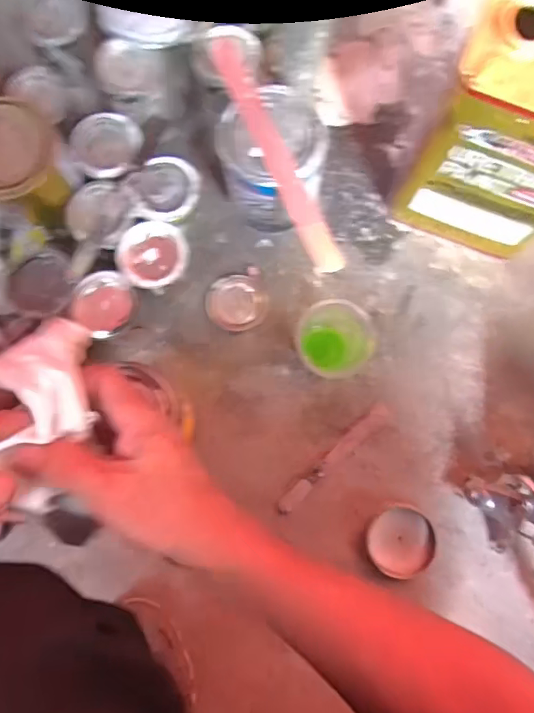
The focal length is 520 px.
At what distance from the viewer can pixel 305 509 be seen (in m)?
0.579

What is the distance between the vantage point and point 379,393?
605 mm

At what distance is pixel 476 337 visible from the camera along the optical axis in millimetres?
615

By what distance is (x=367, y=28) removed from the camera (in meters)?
0.692

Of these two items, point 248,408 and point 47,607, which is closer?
point 47,607

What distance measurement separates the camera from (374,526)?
57.7 cm

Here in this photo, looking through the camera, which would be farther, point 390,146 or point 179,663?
point 390,146

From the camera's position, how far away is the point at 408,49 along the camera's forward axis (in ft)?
2.226

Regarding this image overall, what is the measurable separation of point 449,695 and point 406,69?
0.690 metres

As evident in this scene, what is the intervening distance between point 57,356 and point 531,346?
53.8 cm

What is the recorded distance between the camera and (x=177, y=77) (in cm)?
66.4

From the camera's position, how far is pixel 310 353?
1.910ft

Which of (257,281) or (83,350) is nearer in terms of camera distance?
(83,350)

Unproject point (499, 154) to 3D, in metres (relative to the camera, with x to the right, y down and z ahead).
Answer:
(0.203, -0.176, 0.453)

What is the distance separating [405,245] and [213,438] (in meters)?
0.329

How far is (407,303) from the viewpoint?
623 millimetres

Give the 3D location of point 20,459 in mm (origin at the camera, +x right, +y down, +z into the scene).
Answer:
(-134, 56, 283)

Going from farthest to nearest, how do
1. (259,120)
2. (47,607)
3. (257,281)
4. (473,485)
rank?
(257,281)
(473,485)
(259,120)
(47,607)

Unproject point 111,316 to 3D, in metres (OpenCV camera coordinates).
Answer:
(-0.166, -0.043, 0.557)

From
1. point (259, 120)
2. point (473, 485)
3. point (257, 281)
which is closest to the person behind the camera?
point (259, 120)

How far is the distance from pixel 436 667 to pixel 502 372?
1.410ft

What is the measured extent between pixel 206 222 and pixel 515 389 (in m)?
0.421

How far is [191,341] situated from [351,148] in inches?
12.60
